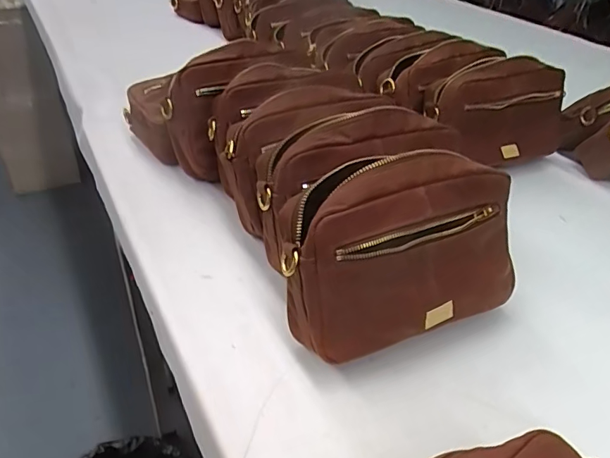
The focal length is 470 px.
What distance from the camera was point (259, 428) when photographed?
316 mm

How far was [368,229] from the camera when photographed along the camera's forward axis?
1.042 ft

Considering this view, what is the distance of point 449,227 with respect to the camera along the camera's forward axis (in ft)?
1.132

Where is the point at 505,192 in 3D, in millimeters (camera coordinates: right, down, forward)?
(164, -30, 385)

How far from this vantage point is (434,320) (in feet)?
1.163

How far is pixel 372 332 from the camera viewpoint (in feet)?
1.099

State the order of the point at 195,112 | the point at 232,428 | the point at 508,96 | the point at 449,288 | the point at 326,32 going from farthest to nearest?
1. the point at 326,32
2. the point at 508,96
3. the point at 195,112
4. the point at 449,288
5. the point at 232,428

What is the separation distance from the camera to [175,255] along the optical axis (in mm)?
458

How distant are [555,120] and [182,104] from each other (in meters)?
0.485

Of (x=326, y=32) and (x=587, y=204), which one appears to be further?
(x=326, y=32)

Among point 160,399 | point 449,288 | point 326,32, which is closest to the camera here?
point 449,288

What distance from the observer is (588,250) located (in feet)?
1.705

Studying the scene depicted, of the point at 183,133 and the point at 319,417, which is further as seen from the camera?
the point at 183,133

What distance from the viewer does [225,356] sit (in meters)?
0.362

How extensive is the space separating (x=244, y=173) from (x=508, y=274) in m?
0.248

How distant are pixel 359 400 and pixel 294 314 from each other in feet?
0.257

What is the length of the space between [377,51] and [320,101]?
0.266 m

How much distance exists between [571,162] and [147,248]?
0.595 meters

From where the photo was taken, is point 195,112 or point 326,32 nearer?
point 195,112

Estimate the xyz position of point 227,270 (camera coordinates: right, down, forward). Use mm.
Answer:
(-73, 39, 441)

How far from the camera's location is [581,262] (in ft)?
1.624

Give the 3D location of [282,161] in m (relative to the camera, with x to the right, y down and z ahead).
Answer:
(-0.019, -0.056, 0.388)

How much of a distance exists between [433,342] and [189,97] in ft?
1.159
